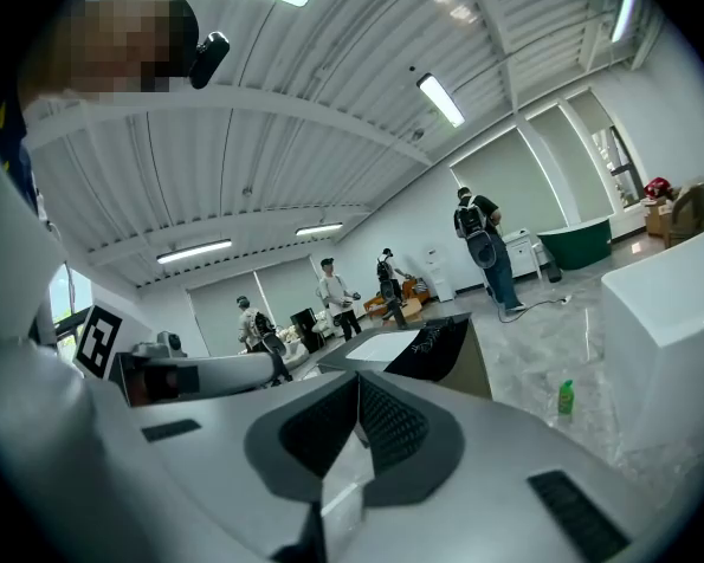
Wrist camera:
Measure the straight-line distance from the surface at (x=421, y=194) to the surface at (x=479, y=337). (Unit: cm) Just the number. 319.0
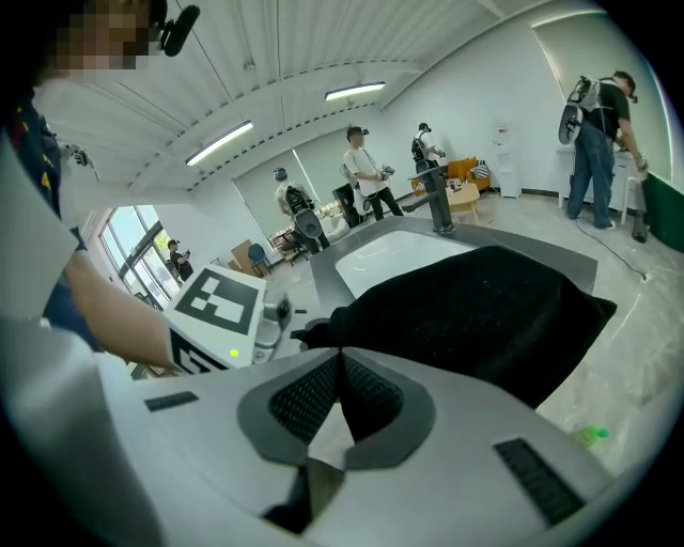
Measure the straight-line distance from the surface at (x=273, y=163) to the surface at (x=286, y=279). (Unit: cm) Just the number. 305.0
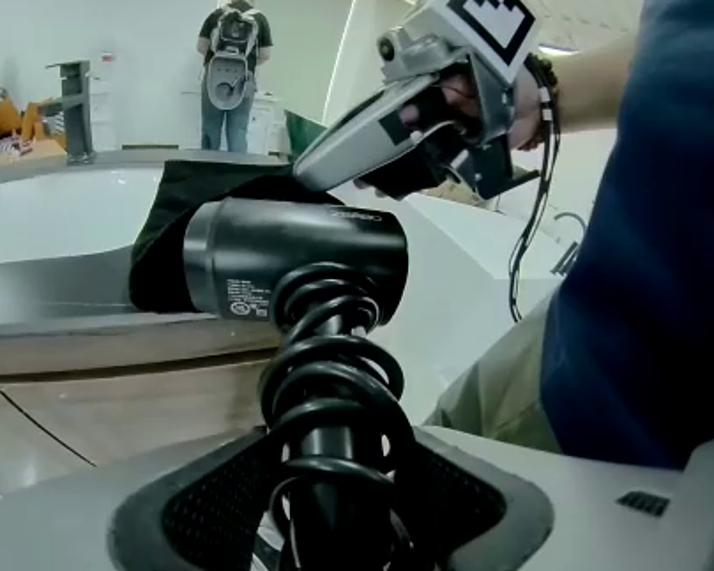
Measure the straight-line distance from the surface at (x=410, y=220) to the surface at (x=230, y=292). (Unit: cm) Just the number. 122.5
